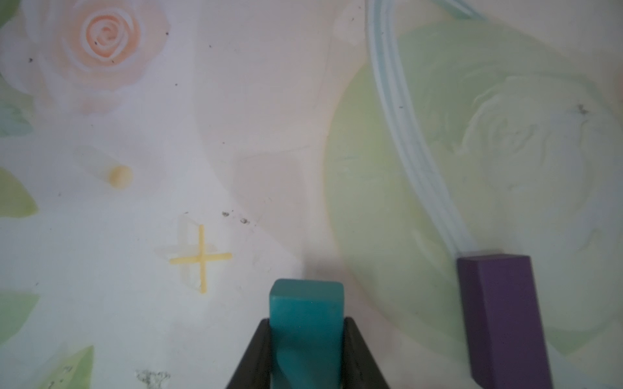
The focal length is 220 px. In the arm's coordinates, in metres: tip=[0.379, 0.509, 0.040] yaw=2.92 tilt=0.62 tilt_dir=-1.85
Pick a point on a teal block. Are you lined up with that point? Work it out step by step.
Teal block: at (306, 322)
Spot straight below the gripper: (307, 327)
Gap right in the picture ≈ -0.002 m
Gap up in the picture ≈ 0.007 m
Picture right, in the arm's axes = (cos(yaw), sin(yaw)) = (cos(2.92), sin(2.92)) = (-0.976, 0.220)
Picture up, in the arm's axes = (-sin(yaw), cos(yaw)) = (-0.220, -0.976)
Move = gap right · picture right + gap up · picture up = -0.002 · (-0.976, 0.220) + 0.007 · (-0.220, -0.976) = (0.000, -0.007) m
New position = tip + move = (0.379, 0.509) + (0.000, -0.007) = (0.379, 0.502) m
Length of the move = √(0.000² + (-0.007)²) = 0.007 m
Lined up (within 0.02 m)? 0.007 < 0.02, so yes
